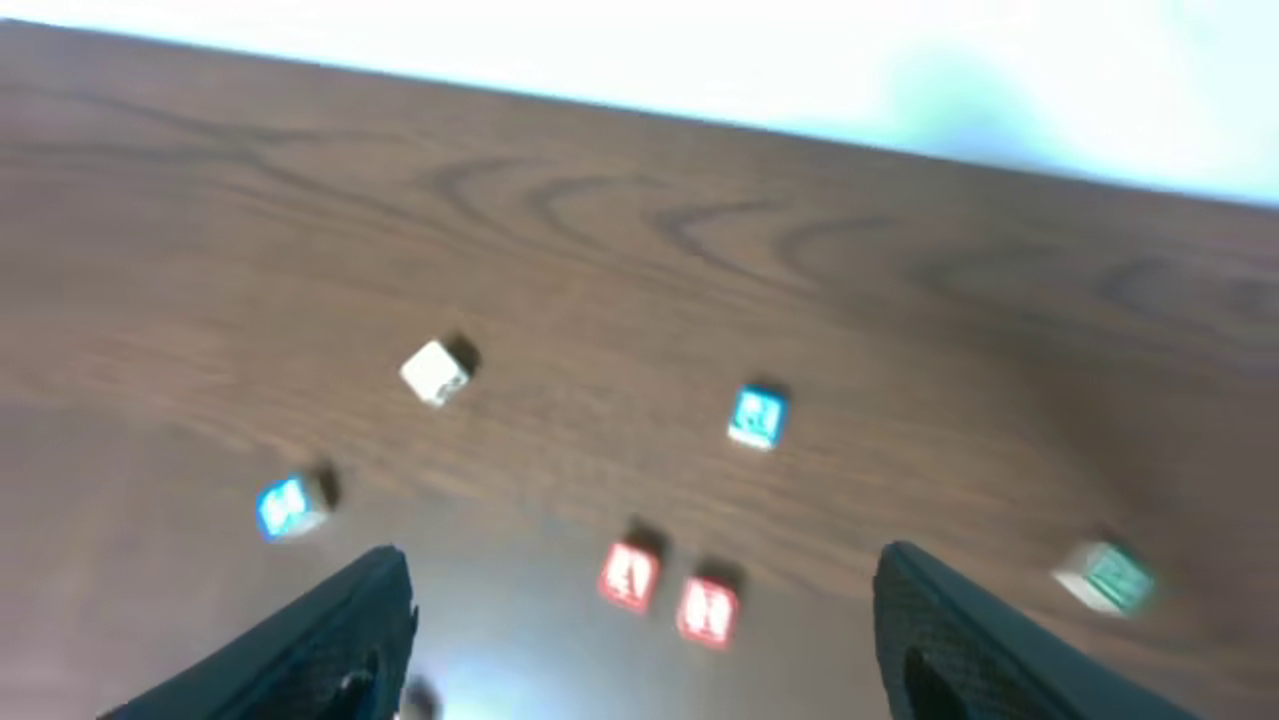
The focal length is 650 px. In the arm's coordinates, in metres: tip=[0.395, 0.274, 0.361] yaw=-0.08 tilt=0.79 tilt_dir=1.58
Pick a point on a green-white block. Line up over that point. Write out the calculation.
Green-white block: pixel (1106, 581)
Going straight down, the gripper lands at: (680, 600)
Gap right in the picture ~ 0.263 m
Gap up in the picture ~ 0.013 m
Picture right, in the arm's axes = (cos(yaw), sin(yaw)) = (cos(-0.08), sin(-0.08)) = (0.997, -0.080)
Picture up, in the arm's axes = (-sin(yaw), cos(yaw)) = (0.080, 0.997)
Move = gap right * picture right + gap up * picture up = 0.263 * (0.997, -0.080) + 0.013 * (0.080, 0.997) = (0.263, -0.008) m
New position = tip + move = (0.395, 0.274) + (0.263, -0.008) = (0.658, 0.266) m
Length of the move = sqrt(0.263**2 + (-0.008)**2) = 0.263 m
Lined up before the move (within 0.02 m)? 0.263 >= 0.02, so no
